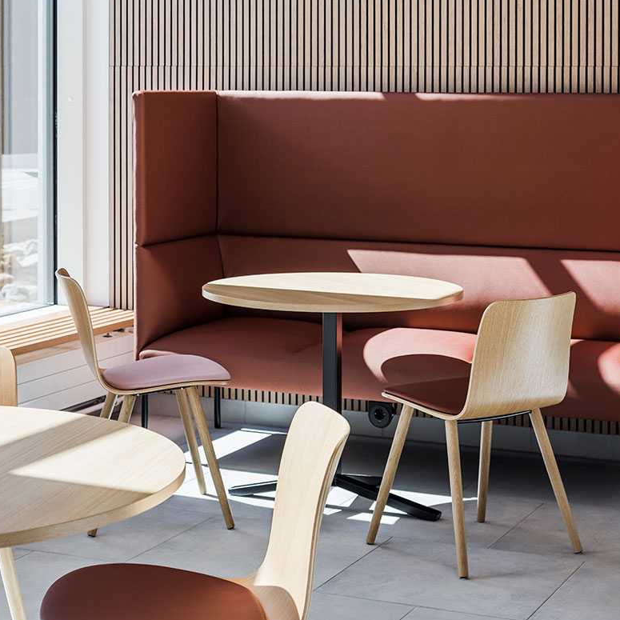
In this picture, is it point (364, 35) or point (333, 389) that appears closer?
point (333, 389)

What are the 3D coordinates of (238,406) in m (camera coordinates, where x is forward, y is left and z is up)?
(6.10, 0.38, -0.50)

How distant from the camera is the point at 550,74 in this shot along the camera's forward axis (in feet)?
17.8

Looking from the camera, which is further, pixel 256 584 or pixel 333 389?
pixel 333 389

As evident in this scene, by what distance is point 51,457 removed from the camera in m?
2.15

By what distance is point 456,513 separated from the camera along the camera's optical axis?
381 cm

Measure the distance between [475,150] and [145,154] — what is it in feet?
4.98

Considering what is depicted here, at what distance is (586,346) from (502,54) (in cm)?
147

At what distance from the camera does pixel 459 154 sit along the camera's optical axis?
5443 millimetres

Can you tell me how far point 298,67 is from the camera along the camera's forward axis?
5926 mm

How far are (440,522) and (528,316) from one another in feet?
3.44

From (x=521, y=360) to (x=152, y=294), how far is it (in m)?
2.11

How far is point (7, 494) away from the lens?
194 centimetres

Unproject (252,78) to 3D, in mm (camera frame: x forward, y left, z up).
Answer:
(6016, 297, 1193)

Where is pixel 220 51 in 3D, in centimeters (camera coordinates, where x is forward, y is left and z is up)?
(607, 47, 135)

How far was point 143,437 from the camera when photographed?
2.28 meters

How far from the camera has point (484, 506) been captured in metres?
4.42

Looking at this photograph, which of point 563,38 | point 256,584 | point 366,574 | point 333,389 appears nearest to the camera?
point 256,584

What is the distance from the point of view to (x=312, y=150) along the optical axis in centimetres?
574

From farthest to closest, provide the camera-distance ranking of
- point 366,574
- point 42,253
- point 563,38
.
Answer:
point 42,253, point 563,38, point 366,574

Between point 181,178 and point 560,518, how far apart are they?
2392 millimetres

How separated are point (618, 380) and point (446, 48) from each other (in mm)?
1881

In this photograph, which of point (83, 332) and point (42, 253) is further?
point (42, 253)
